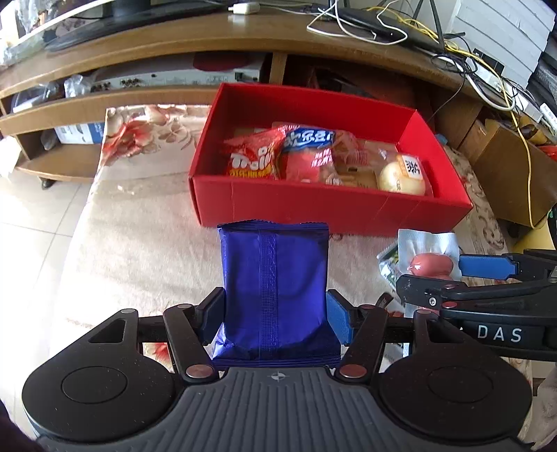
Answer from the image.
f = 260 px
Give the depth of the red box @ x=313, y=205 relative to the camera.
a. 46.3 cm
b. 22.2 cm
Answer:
b
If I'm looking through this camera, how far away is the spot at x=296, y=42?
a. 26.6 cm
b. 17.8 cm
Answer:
a
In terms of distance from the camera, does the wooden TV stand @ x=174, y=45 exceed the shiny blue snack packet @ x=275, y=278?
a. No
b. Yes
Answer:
b
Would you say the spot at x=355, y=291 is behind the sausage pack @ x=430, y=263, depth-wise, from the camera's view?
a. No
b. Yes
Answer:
b
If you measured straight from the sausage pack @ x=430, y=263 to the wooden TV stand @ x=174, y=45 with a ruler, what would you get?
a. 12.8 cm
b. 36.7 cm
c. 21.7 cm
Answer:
b
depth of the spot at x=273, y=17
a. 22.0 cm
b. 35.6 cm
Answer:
b
